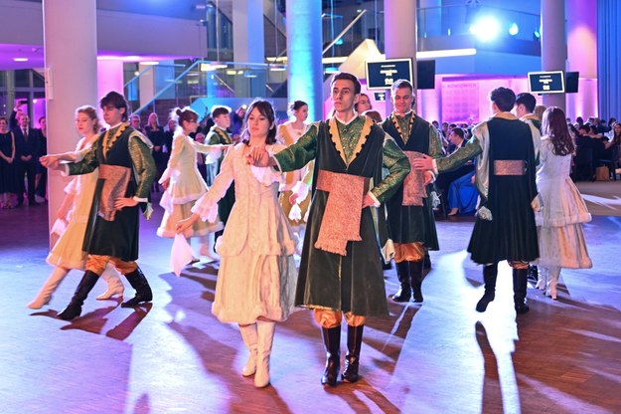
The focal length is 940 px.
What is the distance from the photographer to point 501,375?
17.6ft

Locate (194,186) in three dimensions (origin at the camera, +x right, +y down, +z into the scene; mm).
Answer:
(-1173, -206, 9516)

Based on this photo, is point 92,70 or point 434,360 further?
point 92,70

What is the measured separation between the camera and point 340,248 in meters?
5.13

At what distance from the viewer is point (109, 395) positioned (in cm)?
506

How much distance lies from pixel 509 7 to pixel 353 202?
28.0m

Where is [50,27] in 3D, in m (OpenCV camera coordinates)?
(-2.82, -1.94, 10.21)

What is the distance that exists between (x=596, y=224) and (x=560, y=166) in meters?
5.22

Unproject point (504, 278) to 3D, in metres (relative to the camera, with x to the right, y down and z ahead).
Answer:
(1.80, 0.66, 8.77)

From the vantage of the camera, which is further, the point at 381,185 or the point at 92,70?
the point at 92,70

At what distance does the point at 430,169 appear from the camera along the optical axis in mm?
6379

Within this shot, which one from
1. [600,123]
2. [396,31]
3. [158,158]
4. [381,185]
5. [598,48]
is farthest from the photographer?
[598,48]

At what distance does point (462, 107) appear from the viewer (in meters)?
28.2

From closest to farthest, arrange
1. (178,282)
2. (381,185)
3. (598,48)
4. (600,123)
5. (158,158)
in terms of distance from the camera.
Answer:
(381,185) < (178,282) < (158,158) < (600,123) < (598,48)

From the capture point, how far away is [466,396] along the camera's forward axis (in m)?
4.94

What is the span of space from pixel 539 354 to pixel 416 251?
6.46 feet

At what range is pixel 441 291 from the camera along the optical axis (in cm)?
807

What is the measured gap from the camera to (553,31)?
22.7 m

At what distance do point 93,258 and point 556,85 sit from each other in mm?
15141

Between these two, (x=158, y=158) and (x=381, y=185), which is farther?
(x=158, y=158)

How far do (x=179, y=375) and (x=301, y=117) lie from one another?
14.7 ft

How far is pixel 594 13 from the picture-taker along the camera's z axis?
97.5ft

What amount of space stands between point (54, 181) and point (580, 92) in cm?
2159
